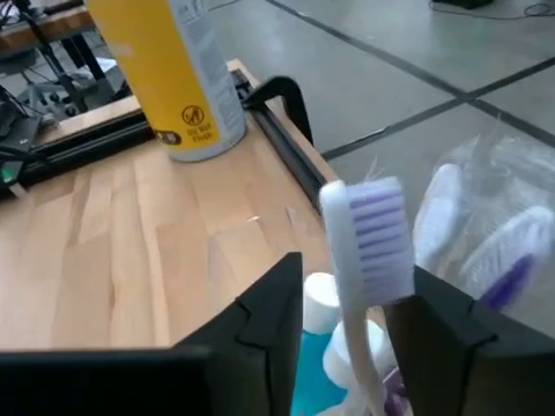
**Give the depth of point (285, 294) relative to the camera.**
7.7 centimetres

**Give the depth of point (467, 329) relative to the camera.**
6.1 centimetres

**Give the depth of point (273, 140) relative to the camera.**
42.4 centimetres

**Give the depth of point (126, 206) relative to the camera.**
42.4 centimetres

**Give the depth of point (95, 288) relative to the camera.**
34.3 centimetres

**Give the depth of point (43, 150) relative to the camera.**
53.5 centimetres

